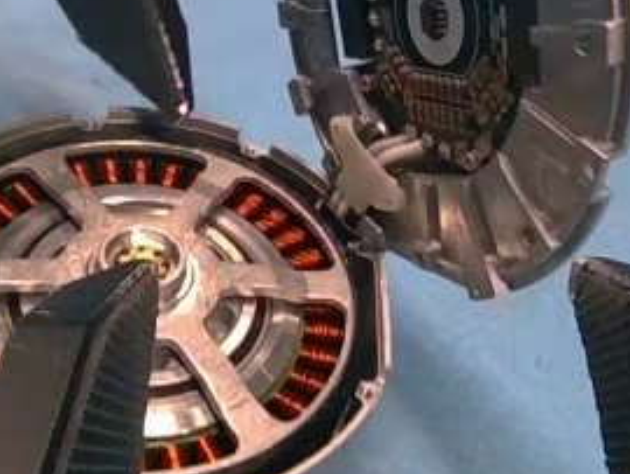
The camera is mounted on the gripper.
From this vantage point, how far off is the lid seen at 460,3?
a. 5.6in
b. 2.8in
a. 5.6in
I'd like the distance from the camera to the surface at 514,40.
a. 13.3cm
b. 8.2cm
a. 13.3cm
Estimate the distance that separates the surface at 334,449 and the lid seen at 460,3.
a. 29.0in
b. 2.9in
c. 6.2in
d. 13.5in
b. 2.9in
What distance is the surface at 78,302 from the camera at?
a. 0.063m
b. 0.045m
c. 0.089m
c. 0.089m
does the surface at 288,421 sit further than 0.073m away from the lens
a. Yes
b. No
a. Yes
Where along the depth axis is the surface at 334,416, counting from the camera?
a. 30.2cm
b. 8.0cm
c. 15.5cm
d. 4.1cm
c. 15.5cm
